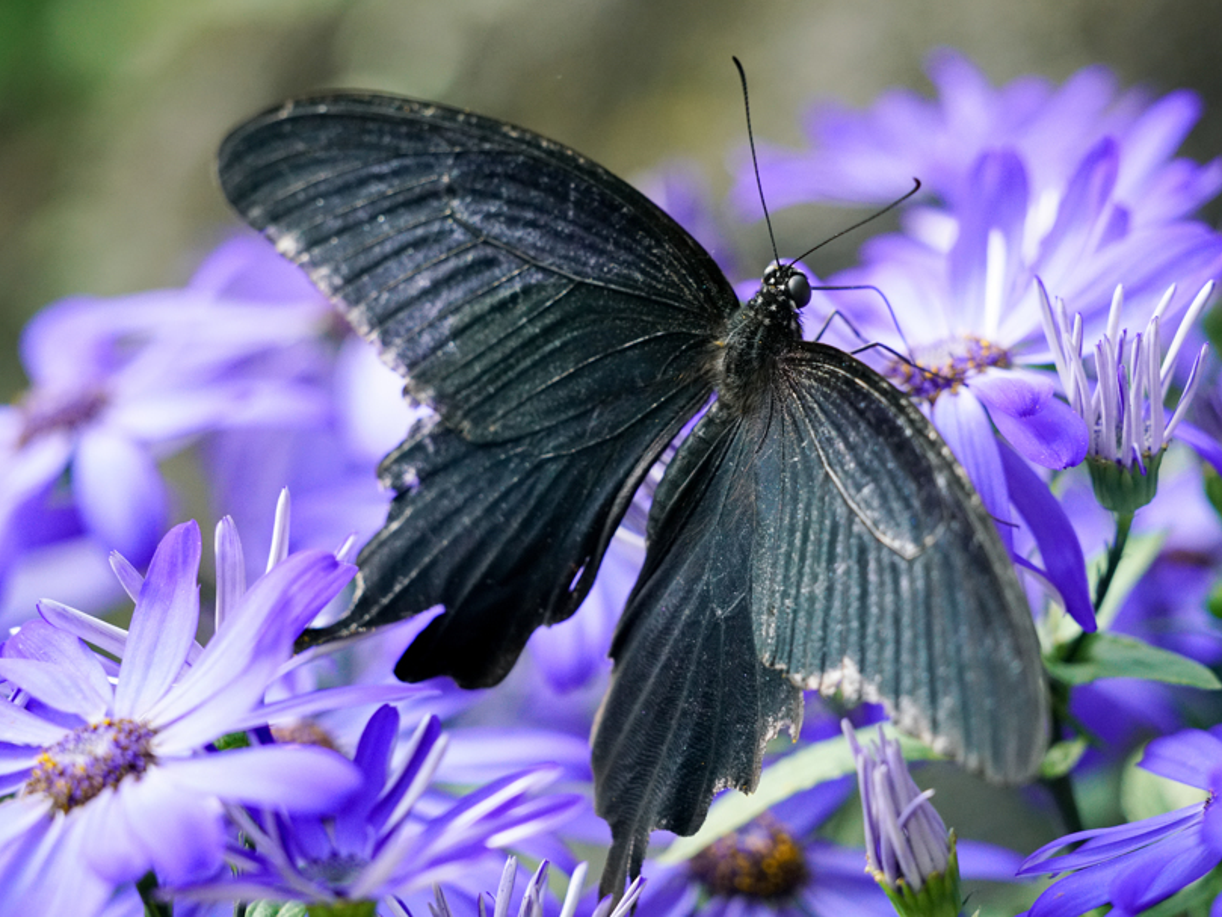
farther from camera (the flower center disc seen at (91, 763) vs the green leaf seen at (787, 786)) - The green leaf
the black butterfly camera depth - 199 mm
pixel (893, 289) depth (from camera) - 214 mm
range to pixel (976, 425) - 188 mm
